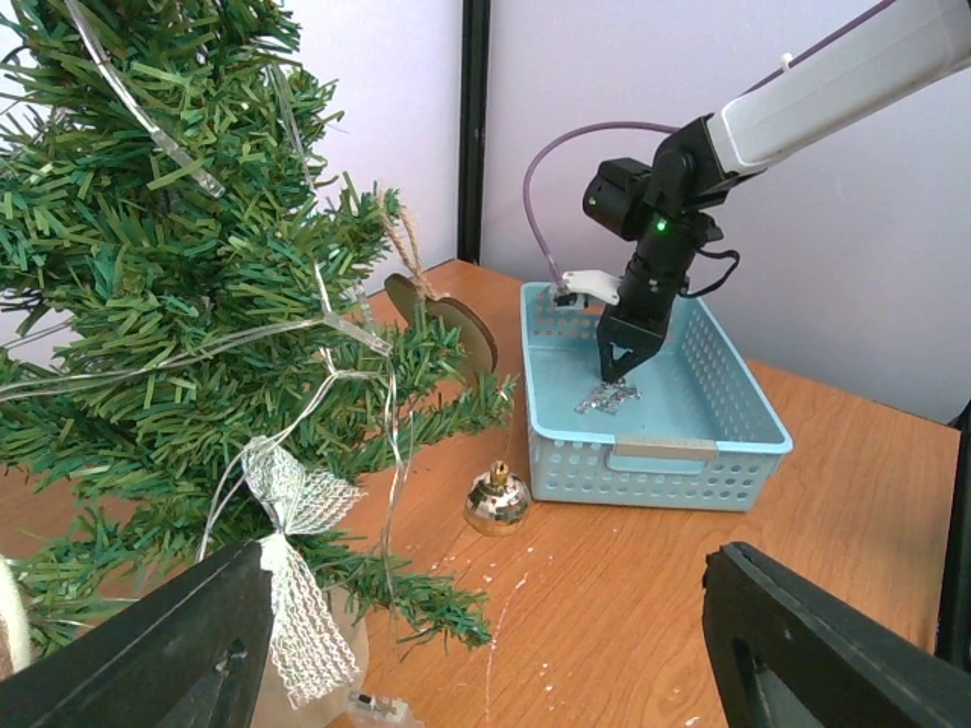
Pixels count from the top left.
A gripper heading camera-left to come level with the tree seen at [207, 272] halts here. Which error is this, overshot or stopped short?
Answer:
stopped short
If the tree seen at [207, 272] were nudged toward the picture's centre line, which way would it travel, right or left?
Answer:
right
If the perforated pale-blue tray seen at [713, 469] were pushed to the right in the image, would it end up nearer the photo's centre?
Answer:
no
